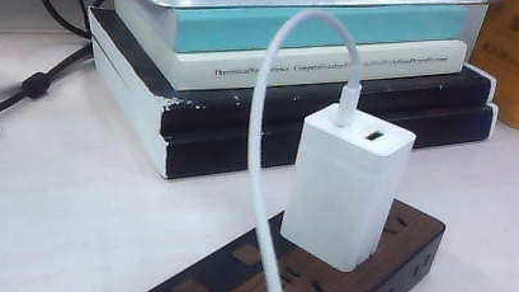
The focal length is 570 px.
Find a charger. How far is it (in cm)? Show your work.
Pixel: (350, 165)
Endpoints: (315, 255), (366, 113)
Apparent size = sqrt((366 - 315)**2 + (255 - 113)**2) = 151 px
Physical size ~ 7.2 cm
Depth = focal length * physical size / apparent size = 570 * 7.2 / 151 = 27.2 cm
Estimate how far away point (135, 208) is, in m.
0.367
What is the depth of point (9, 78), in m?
0.512
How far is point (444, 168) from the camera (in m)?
0.445
